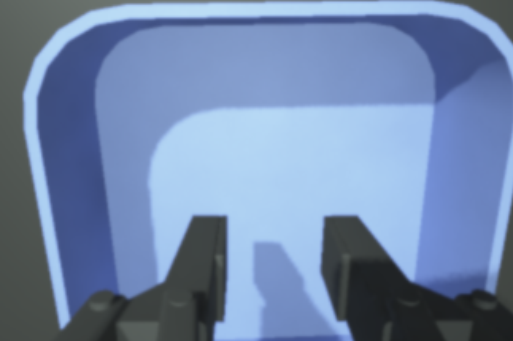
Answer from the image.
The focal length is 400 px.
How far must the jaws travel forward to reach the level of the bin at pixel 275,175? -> That'd be 5 cm.
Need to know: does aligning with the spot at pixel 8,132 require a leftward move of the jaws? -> Yes.
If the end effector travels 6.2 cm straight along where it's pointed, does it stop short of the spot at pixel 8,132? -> No.
